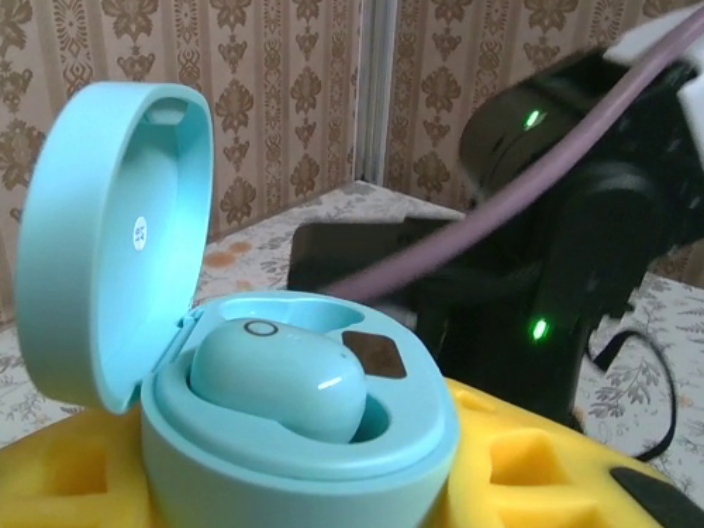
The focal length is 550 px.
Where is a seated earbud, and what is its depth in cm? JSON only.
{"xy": [289, 375], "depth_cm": 5.7}
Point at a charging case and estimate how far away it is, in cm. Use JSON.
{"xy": [327, 499], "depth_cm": 5.0}
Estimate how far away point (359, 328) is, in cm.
8.7
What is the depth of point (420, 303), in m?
0.21
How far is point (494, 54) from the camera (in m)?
0.77
